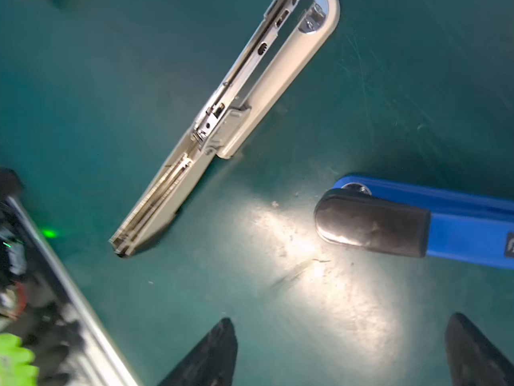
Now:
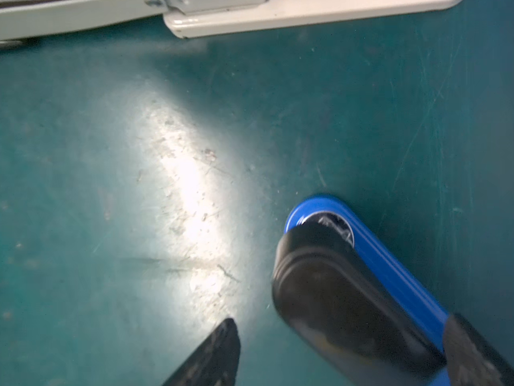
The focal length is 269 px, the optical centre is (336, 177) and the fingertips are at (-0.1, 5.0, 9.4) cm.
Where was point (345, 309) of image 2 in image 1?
[351, 216]
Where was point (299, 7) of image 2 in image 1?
[266, 97]
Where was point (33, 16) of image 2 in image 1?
[174, 197]
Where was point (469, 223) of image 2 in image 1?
[434, 128]
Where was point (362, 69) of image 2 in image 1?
[315, 98]
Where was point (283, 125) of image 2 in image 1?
[298, 160]
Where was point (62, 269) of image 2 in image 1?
[247, 313]
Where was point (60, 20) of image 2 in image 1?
[183, 191]
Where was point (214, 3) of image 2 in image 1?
[231, 130]
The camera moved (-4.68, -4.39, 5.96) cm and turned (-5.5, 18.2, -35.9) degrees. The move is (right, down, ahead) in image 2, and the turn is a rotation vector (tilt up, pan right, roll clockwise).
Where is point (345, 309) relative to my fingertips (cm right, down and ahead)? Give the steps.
In image 1: (351, 216)
Lens distortion: small
Corrected for the turn = (351, 216) rotated by (5.5, -18.2, 35.9) degrees = (251, 167)
Disparity in y = 167 - 309 = -142 px
Pixels from centre = 167 - 177 = -10 px
Depth = (focal length × move down - pixels from centre × move ahead) / disparity = (269 × (-4.39) - (-10) × 5.96) / (-142) = (-1180.91 - (-59.6)) / (-142) = -1121.31 / (-142) = 7.9 cm
Right of the camera ≈ 0.3 cm
Down from the camera ≈ 3.6 cm
Offset = (right, down, depth) - fingertips = (0.3, 3.6, 7.9) - (-0.1, 5.0, 9.4) = (0.4, -1.4, -1.5) cm
Is that point where the fingertips would close? no
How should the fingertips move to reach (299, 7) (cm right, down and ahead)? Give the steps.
In image 1: (266, 97)
Lens distortion: small, but non-square pixels can throw off triangulation
Depth ≈ 12.7 cm
Right of the camera ≈ -1.7 cm
Down from the camera ≈ -7.5 cm
Offset = (right, down, depth) - fingertips = (-1.7, -7.5, 12.7) - (-0.1, 5.0, 9.4) = (-1.6, -12.5, 3.3) cm
Is that point where the fingertips would close? no
